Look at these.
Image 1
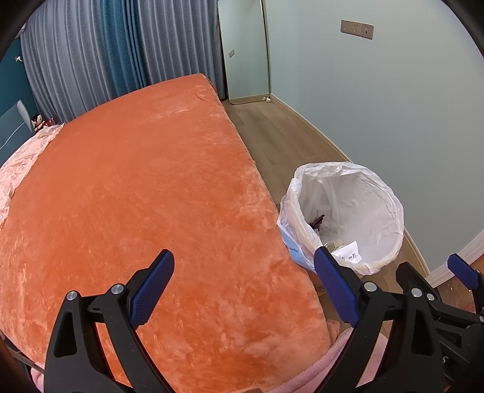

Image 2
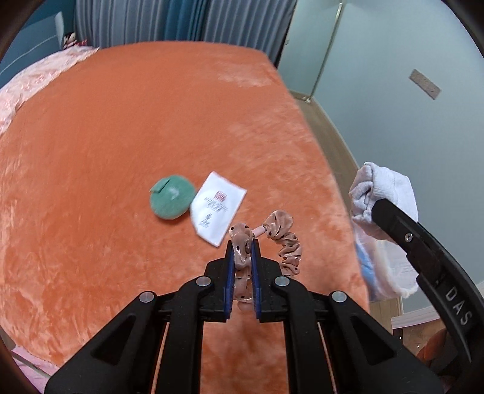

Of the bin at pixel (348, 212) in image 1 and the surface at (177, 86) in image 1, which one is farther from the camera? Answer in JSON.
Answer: {"value": "surface at (177, 86) in image 1"}
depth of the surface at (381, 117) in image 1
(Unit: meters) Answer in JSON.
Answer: {"value_m": 0.727}
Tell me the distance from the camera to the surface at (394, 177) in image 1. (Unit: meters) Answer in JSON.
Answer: {"value_m": 0.756}
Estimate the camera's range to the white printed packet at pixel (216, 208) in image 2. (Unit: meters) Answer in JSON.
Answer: {"value_m": 0.278}
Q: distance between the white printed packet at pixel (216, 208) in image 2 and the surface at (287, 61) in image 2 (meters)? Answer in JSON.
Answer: {"value_m": 2.003}
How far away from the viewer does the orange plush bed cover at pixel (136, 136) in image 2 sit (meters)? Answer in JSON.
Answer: {"value_m": 0.348}
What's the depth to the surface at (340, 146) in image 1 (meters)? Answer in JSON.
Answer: {"value_m": 1.143}
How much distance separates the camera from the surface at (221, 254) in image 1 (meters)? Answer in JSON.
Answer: {"value_m": 0.288}
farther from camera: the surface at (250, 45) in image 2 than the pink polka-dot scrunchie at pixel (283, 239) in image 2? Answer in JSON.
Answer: {"value": true}
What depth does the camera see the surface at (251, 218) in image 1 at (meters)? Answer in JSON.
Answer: {"value_m": 0.334}
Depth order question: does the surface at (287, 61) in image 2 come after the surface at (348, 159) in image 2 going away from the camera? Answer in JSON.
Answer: {"value": true}
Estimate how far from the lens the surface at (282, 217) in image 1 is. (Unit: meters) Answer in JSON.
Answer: {"value_m": 0.323}
